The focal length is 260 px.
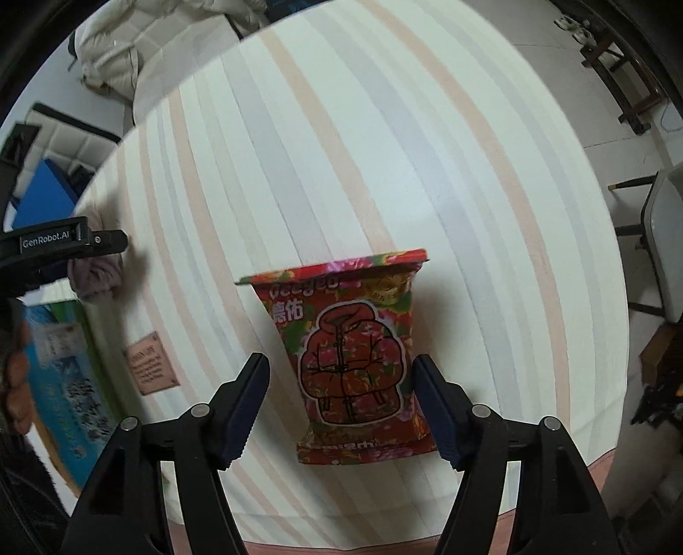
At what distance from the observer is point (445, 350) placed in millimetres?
127

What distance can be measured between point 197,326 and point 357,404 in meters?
0.115

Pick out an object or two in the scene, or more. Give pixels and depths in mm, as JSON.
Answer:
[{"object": "red flowered snack packet", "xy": [354, 363], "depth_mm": 105}]

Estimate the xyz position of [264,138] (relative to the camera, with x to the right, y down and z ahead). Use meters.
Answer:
(-0.045, -0.090, 0.133)

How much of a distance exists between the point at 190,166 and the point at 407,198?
0.469 feet

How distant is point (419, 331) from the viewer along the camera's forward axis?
0.129 meters

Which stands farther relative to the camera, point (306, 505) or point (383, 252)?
point (306, 505)

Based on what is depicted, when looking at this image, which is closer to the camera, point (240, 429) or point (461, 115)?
point (240, 429)

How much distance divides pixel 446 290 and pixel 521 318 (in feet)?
0.160

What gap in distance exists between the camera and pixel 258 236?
0.140m

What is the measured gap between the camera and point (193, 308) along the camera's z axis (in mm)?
154

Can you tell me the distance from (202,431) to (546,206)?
7.30 inches

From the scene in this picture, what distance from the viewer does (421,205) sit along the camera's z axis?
0.122 meters

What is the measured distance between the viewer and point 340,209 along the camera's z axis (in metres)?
0.130

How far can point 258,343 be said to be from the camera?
0.147 m

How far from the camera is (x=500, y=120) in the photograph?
10.6 cm

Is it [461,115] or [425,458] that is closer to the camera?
[461,115]

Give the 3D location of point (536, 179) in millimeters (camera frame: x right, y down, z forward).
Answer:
(111, -62, 106)
